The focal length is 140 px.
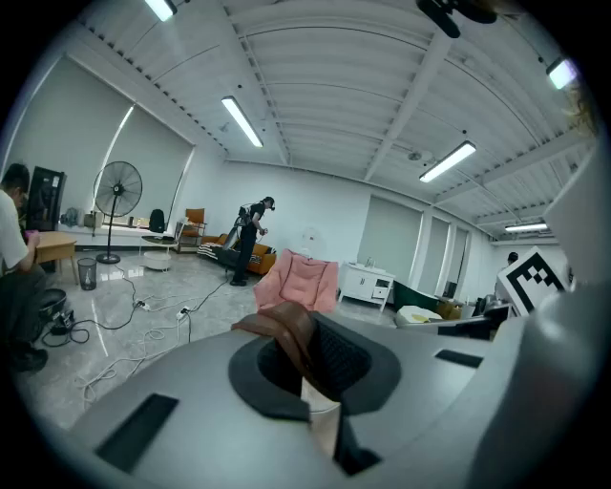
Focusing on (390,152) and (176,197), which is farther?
(176,197)

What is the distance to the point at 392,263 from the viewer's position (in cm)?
308.1

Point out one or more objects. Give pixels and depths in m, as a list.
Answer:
- armchair (301, 282): 1.418 m

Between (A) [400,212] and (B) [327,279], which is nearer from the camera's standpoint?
(B) [327,279]

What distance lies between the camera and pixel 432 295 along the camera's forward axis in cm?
291.5

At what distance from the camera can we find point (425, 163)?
1.93m

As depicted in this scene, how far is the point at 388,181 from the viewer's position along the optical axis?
2944mm

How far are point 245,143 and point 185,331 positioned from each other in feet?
12.26

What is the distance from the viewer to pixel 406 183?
2.80 meters

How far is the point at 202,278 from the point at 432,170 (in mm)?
3977

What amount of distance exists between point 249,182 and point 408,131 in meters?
3.48

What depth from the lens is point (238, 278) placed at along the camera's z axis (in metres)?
2.15

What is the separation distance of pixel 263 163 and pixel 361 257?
3.36 m

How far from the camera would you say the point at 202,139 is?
254.8 cm

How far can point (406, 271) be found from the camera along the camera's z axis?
3060mm

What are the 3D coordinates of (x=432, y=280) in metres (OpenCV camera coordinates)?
(3.282, 0.974, 2.966)

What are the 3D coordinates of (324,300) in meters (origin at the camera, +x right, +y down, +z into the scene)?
(0.139, 0.453, 1.081)

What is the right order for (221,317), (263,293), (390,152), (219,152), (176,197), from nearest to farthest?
(263,293) < (221,317) < (390,152) < (176,197) < (219,152)
